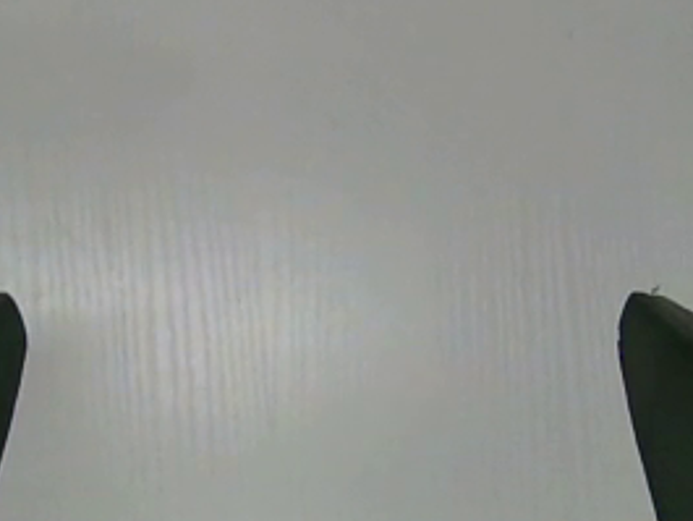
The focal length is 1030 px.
Operator: Report the depth value at the spot at pixel (516, 422). Say it as you would aloud.
Robot: three hundred sixty millimetres
Operator: For this image, determine the depth of the spot at pixel (270, 425). Say it as you would aloud.
Robot: three hundred eighteen millimetres
Operator: Checking: how far is the spot at pixel (226, 490) from the spot at pixel (254, 124)? Say it as you would aloud.
Robot: one hundred thirteen millimetres
Operator: Compute the depth of the spot at pixel (262, 71) in camera coordinates. Say it as you would aloud.
Robot: three hundred twenty-three millimetres
